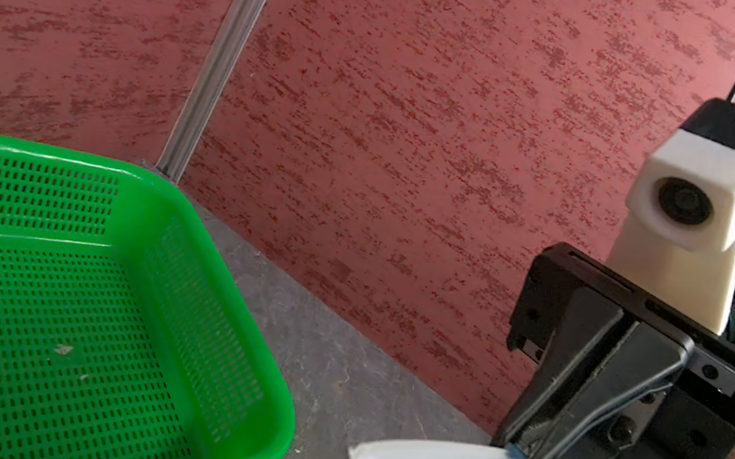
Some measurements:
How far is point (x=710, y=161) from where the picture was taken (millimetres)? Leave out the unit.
178

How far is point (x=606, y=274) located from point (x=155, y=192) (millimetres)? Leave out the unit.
509

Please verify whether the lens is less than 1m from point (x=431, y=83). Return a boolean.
true

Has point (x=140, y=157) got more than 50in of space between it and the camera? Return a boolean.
false

